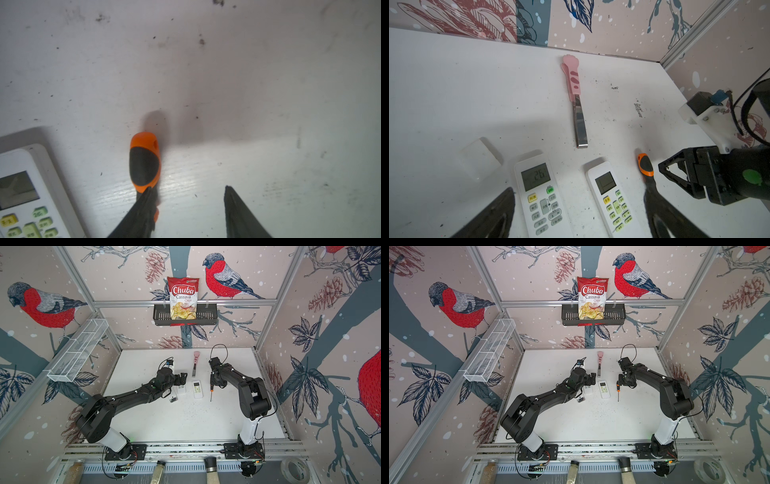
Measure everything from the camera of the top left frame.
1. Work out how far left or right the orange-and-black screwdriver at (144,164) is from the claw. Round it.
left 3 centimeters
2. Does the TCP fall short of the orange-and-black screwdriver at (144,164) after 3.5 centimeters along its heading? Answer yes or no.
no
